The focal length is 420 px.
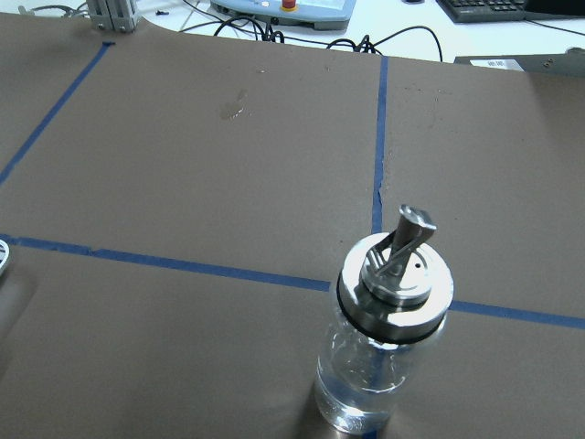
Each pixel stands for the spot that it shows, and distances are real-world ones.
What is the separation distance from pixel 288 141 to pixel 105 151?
0.21m

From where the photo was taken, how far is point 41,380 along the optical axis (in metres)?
0.32

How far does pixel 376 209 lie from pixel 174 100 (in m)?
0.30

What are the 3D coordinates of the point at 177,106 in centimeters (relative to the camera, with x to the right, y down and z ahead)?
(-14.6, -14.1, 53.3)

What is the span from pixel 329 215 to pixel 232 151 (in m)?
0.14

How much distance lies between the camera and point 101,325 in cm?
34.8

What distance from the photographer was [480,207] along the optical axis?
44.7 cm

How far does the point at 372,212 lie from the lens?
0.44 meters

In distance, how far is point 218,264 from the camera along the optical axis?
389mm

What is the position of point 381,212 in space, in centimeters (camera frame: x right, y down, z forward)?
(9.1, -0.6, 43.7)

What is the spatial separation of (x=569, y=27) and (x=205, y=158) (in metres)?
0.91

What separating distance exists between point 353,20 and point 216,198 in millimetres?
647

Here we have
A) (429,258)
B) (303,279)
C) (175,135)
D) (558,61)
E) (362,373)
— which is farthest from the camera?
(558,61)

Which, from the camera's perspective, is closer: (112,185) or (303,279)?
(303,279)

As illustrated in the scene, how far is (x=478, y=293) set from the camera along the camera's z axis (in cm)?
38.1

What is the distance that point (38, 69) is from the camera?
0.57 m

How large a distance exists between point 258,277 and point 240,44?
40.3 centimetres

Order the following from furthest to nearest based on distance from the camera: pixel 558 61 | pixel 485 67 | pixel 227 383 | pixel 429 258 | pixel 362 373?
pixel 558 61 → pixel 485 67 → pixel 227 383 → pixel 362 373 → pixel 429 258

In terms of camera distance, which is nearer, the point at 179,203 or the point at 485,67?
the point at 179,203

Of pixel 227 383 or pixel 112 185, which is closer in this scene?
pixel 227 383

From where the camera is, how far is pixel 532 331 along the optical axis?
359 mm

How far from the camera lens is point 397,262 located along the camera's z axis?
18.0 cm

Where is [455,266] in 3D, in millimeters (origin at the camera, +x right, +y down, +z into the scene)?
(153, 46, 398)
